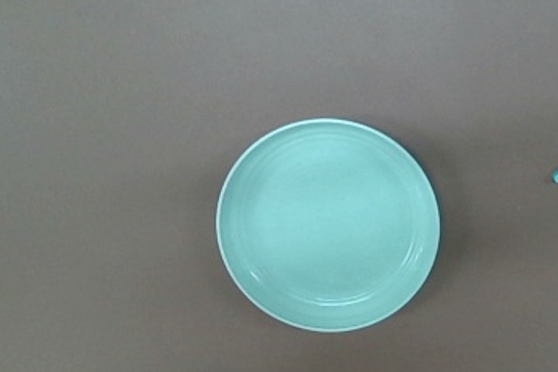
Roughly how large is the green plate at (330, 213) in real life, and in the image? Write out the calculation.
Physical size: about 19.7 cm
Opposite edges: (216, 224), (438, 224)
Size in the image = 438 - 216 = 222 px
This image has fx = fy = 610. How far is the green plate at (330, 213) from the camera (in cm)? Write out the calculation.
Depth = focal length * physical size / size in the image = 610 * 19.7 / 222 = 54.1 cm
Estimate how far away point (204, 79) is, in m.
0.530
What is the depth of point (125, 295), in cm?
59.0
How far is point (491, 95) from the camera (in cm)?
53.0
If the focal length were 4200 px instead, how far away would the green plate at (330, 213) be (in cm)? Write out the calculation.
Depth = focal length * physical size / size in the image = 4200 * 19.7 / 222 = 372.7 cm
